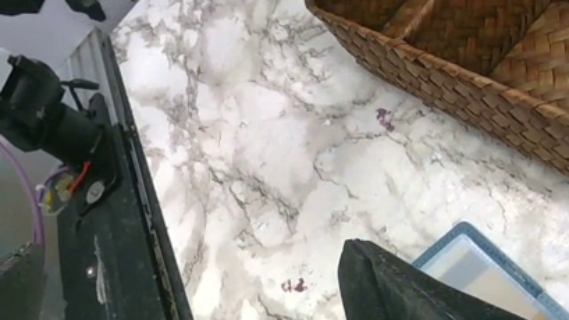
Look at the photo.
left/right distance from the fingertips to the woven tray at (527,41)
right: 20.0cm
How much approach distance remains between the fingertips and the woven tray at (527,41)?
20.2cm
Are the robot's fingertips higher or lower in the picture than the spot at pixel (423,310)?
higher
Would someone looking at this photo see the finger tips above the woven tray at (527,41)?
no
